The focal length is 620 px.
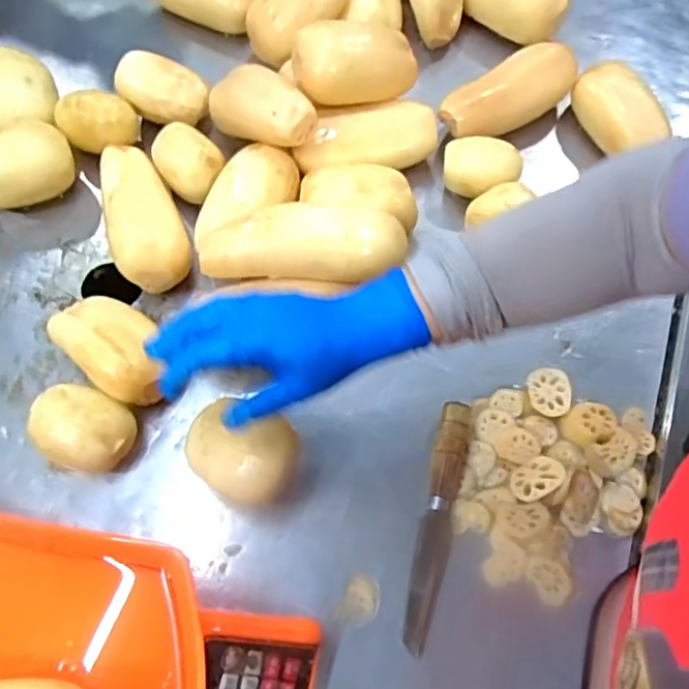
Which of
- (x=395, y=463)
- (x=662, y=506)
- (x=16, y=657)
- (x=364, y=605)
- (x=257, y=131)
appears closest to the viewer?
(x=662, y=506)

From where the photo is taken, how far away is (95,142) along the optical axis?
0.662 metres

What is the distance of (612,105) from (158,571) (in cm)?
62.0

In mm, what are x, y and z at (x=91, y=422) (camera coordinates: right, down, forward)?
(-201, 63, 492)

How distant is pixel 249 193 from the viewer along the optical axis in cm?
59.6

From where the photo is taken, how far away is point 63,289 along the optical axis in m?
0.613

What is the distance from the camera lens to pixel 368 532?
0.510 meters

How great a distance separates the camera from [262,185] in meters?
0.602

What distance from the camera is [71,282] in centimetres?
61.6

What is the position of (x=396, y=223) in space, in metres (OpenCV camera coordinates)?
(0.047, -0.107, 0.562)

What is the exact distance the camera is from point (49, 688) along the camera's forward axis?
0.322 meters

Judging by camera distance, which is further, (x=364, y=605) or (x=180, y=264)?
(x=180, y=264)

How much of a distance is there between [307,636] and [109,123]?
52.7cm

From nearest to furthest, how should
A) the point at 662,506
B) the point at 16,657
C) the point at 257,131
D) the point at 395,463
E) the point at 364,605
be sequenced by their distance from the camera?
the point at 662,506
the point at 16,657
the point at 364,605
the point at 395,463
the point at 257,131

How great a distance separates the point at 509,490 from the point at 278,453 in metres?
0.198

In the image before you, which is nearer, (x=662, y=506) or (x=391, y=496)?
(x=662, y=506)

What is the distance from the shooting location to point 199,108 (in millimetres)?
675

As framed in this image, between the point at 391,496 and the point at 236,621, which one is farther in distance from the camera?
the point at 391,496

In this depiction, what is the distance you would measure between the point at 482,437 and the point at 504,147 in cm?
29.9

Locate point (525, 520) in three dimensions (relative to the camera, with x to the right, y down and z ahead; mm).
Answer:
(149, 146, 495)

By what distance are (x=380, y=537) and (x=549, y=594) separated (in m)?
0.144

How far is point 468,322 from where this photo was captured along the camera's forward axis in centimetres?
41.3

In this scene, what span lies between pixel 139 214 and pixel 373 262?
0.227 m
